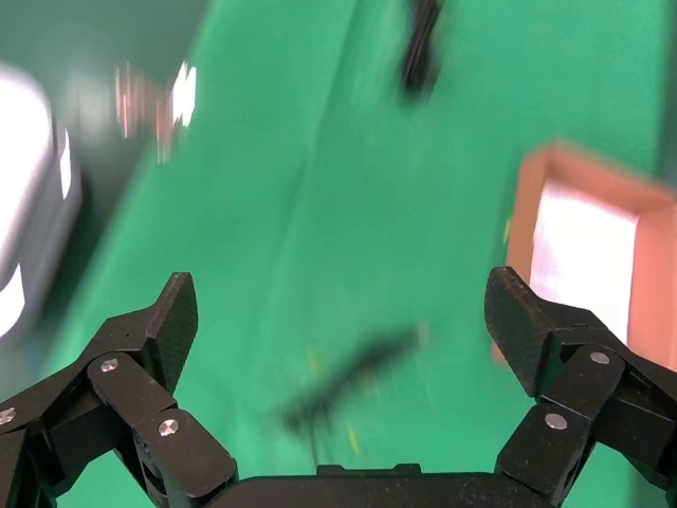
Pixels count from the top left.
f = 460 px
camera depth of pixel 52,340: 36.9 cm
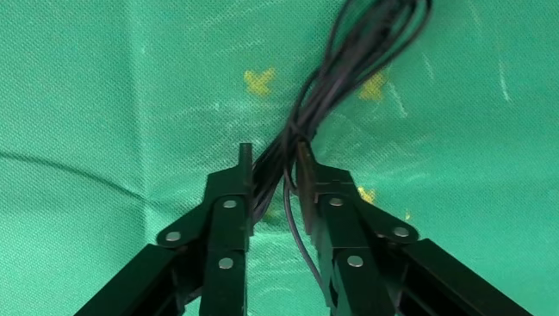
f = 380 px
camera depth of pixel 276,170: 17.2 cm
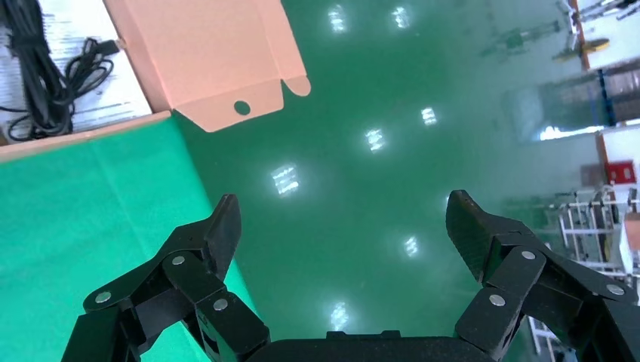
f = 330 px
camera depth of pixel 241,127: 52.7 cm
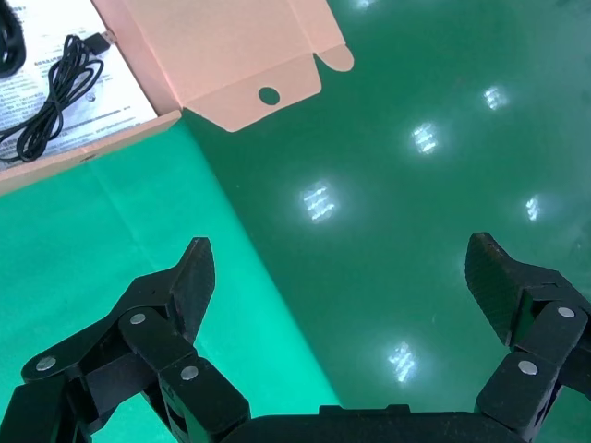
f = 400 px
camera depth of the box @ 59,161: 35.1 cm
